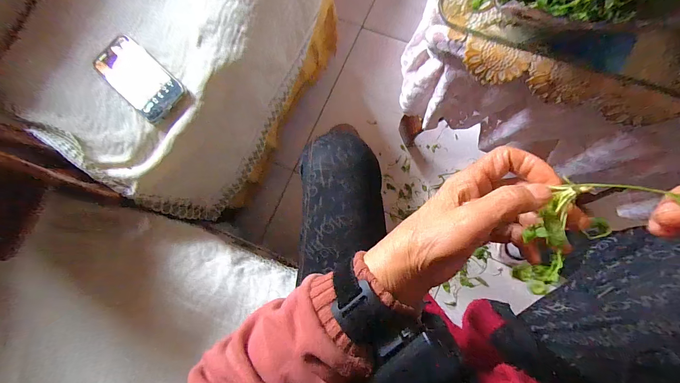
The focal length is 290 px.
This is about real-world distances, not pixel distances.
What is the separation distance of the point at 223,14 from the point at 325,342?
0.53 m

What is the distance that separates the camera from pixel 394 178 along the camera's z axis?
2.659 ft

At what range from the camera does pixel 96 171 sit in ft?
1.49

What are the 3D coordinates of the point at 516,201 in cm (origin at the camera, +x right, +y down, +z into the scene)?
(10.9, 0.6, 17.9)

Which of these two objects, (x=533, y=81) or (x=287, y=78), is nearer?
(x=533, y=81)

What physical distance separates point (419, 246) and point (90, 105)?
582 millimetres

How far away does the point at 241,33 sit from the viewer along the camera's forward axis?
50.2 cm

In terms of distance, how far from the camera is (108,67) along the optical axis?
19.18 inches

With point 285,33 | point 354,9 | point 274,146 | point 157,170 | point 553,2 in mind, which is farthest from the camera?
point 354,9

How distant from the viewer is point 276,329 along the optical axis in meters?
0.22

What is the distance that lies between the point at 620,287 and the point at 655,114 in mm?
209

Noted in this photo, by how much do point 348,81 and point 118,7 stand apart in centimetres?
61.2

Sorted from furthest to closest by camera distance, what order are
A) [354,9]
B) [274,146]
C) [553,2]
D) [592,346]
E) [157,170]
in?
1. [354,9]
2. [274,146]
3. [157,170]
4. [592,346]
5. [553,2]

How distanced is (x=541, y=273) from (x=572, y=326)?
266mm

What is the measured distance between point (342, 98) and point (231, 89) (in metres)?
0.51

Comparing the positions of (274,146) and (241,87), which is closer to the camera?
(241,87)

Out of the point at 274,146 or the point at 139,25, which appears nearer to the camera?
the point at 139,25

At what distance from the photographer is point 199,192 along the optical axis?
56.3 centimetres

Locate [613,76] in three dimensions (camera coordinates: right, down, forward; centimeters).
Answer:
(31.3, -13.1, 33.2)

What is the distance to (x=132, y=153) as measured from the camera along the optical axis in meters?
0.47

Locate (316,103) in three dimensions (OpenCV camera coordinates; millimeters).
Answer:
(-68, -253, 839)

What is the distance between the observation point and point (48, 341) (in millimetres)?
514

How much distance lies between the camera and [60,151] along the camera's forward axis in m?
0.46
